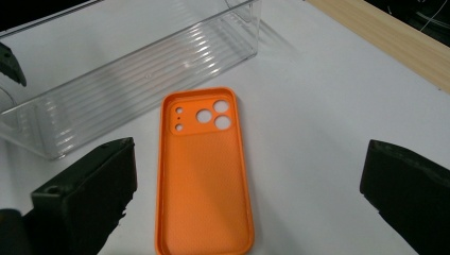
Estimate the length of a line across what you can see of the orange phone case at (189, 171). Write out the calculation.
True size ≈ 7.8 cm
Edge pixels: (158, 171), (245, 171)
Size in the image = 245 − 158 = 87 px
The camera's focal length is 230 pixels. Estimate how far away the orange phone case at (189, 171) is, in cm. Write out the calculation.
Distance from the camera = focal length × true size ÷ size in the image = 230 × 7.8 ÷ 87 = 20.6 cm
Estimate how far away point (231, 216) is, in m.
0.19
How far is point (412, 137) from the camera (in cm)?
20.8
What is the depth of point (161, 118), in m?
0.23
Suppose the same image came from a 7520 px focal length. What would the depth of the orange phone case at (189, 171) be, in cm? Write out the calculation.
Distance from the camera = focal length × true size ÷ size in the image = 7520 × 7.8 ÷ 87 = 674.2 cm
